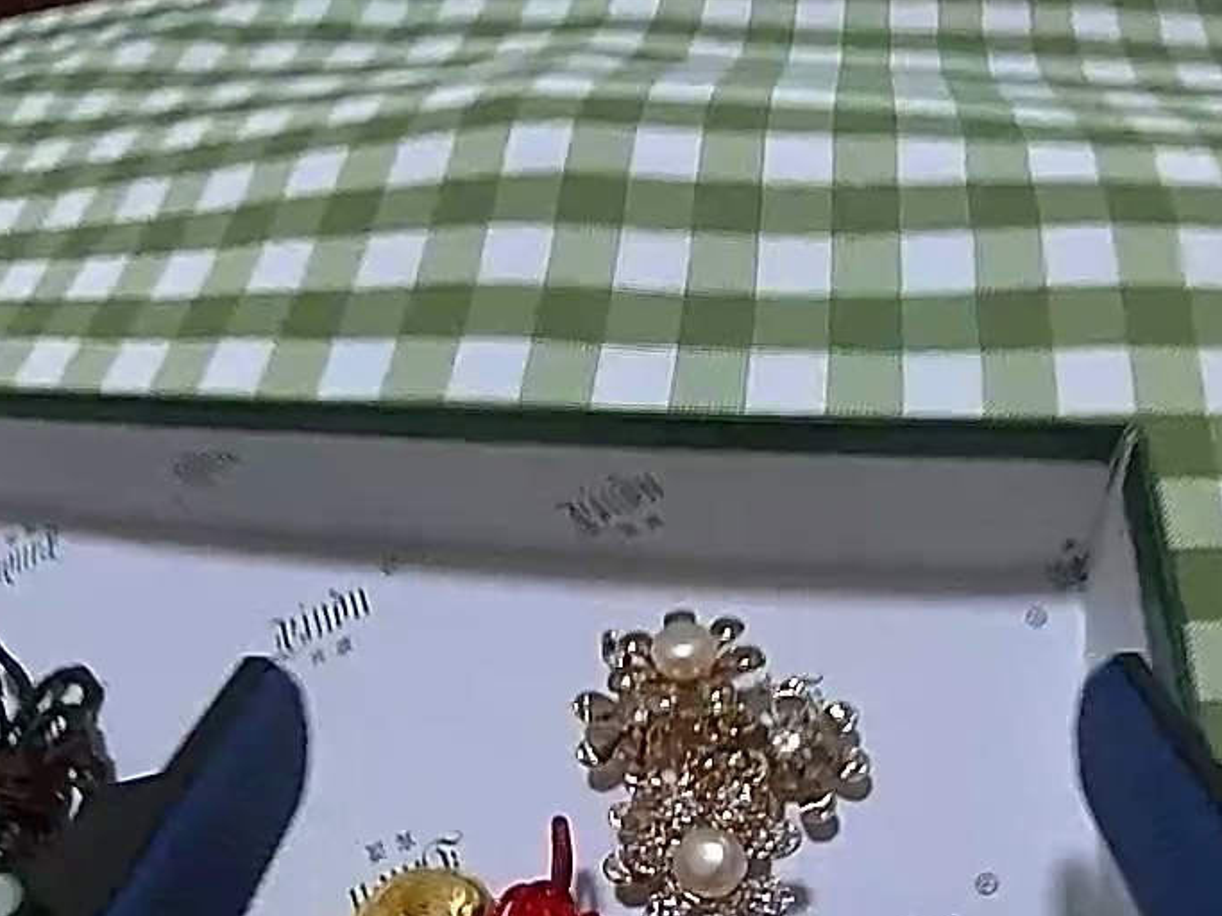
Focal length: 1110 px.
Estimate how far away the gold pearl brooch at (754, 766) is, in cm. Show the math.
True span ≈ 3.5 cm
Opposite edges: (622, 798), (859, 742)
Apparent span = √((859 - 622)² + (798 - 742)²) = 244 px
Depth = focal length · true span / apparent span = 1110 · 3.5 / 244 = 15.9 cm
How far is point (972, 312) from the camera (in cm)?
21.0
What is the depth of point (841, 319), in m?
0.214
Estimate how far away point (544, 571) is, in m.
0.180
